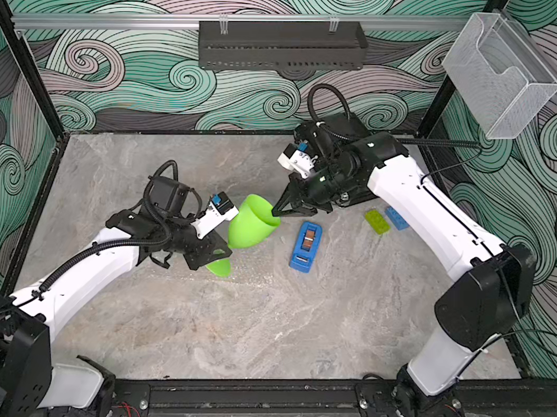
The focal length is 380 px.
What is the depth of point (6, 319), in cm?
45.8
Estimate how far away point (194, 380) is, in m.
0.784
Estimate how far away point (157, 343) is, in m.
0.830
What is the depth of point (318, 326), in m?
0.853
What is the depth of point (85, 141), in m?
1.225
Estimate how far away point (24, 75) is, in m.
1.075
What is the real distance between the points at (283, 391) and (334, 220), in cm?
43.9
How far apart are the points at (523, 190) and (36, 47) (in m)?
1.269
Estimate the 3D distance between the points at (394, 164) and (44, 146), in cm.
102.9
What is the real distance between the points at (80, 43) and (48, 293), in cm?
78.1
